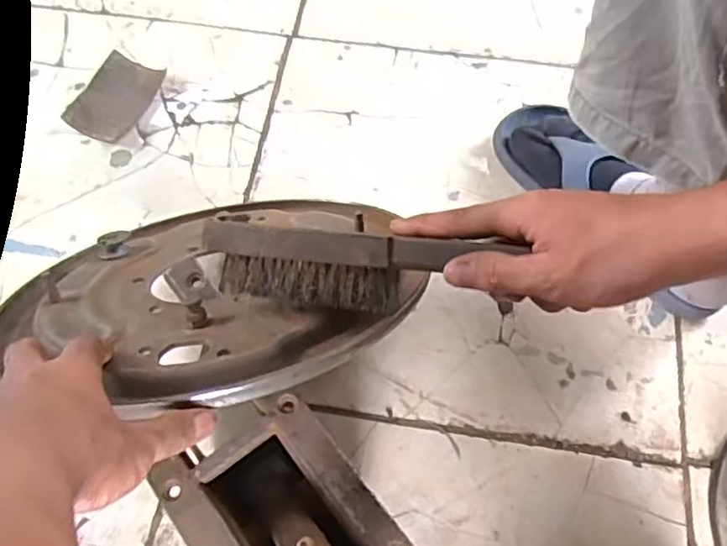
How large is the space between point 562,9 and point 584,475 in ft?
1.67

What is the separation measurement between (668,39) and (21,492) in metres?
0.43

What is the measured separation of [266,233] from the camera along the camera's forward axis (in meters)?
0.38

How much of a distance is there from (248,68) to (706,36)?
46.2 cm

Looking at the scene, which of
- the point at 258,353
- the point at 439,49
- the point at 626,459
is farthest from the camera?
the point at 439,49

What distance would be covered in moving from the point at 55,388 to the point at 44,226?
0.39 metres

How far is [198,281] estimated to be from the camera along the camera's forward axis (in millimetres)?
443

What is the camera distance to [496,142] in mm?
641

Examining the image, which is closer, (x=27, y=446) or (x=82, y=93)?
(x=27, y=446)

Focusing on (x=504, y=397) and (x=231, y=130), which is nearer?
(x=504, y=397)

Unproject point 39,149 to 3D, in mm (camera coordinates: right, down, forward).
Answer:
(-315, -120, 642)

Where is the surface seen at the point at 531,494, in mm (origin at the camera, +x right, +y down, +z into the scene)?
(131, 173, 515)

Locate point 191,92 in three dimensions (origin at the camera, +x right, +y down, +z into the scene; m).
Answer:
(-0.176, -0.185, 0.677)

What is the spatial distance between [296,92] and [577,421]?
0.42 m

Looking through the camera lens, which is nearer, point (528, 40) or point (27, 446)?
point (27, 446)

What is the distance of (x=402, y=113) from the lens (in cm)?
67.7

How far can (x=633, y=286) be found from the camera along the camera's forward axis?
313 millimetres

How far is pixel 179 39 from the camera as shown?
712 mm

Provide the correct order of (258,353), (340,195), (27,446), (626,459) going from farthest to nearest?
(340,195), (626,459), (258,353), (27,446)

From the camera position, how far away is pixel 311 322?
0.39m

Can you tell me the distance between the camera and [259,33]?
28.36 inches

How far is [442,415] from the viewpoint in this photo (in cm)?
54.3

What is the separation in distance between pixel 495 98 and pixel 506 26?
3.93 inches
